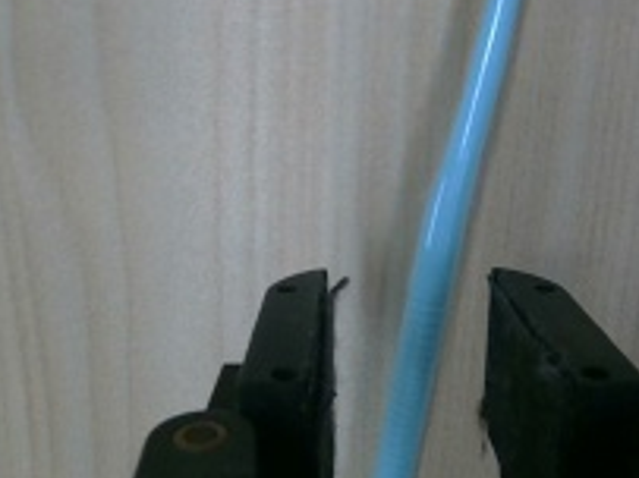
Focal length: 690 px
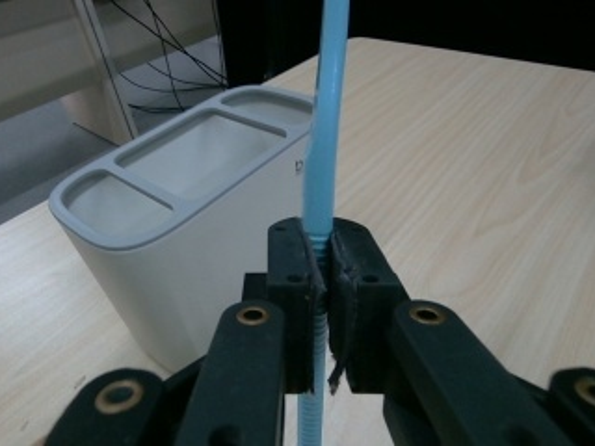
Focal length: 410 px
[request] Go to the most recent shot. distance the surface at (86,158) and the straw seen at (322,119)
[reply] ~191.6 centimeters.
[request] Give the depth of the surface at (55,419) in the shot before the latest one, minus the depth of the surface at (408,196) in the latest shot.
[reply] -20.2 centimeters.
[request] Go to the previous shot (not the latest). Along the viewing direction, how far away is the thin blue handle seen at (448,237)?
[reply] ~12.5 centimeters.
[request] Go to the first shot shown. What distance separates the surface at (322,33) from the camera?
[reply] ~12.5 centimeters.
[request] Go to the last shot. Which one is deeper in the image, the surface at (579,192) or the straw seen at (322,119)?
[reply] The surface at (579,192).
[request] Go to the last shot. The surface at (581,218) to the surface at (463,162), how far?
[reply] ~10.6 centimeters.
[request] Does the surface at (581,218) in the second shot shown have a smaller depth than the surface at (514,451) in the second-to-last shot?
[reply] No.
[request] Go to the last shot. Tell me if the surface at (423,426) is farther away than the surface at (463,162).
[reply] No.
